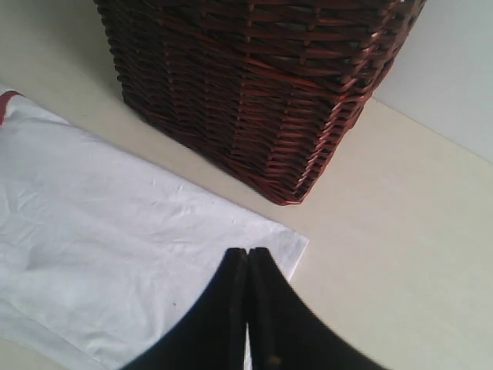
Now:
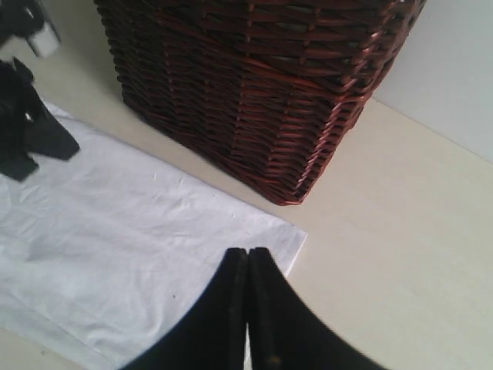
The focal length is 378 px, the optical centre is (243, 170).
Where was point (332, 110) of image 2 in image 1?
[332, 110]
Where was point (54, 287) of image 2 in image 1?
[53, 296]
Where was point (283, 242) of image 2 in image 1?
[285, 248]
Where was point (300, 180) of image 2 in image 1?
[300, 180]
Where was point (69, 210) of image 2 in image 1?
[68, 217]
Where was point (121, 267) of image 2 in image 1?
[121, 274]
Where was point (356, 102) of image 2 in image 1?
[356, 102]
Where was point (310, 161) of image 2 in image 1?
[310, 161]
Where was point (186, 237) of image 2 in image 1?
[187, 243]
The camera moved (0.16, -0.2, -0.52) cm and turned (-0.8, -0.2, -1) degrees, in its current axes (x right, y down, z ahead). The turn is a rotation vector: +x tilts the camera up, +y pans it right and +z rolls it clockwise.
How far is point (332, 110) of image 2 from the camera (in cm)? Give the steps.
Match in image 1: (332, 110)
Lens distortion: small
Without the rotation = (332, 110) rotated by (0.8, 0.2, 1) degrees = (335, 106)
Shift in y = 106 - 110 = -4 px, too small to triangulate
Depth by eye ≈ 30.6 cm
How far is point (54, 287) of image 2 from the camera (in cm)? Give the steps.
Match in image 1: (53, 296)
Lens distortion: small
Without the rotation = (53, 296) rotated by (0.8, 0.2, 1) degrees = (53, 287)
Shift in x = 53 - 54 = -1 px, too small to triangulate
Depth by eye ≈ 38.5 cm
